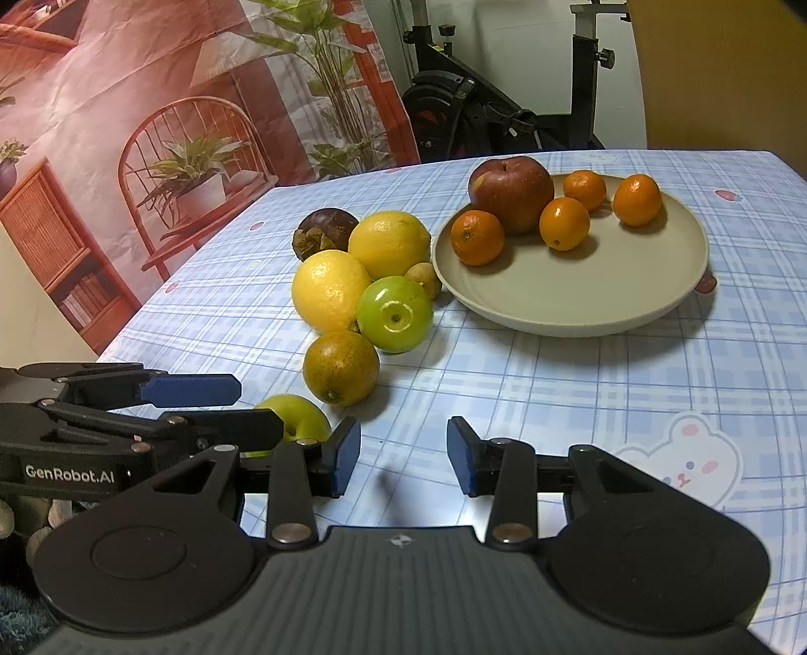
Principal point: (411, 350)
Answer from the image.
**Question:** What are the camera-frame x, y, z coordinates of the red apple, in cm? The axes are x right, y down, z forward.
**Answer:** [7.9, -10.1, 24.2]

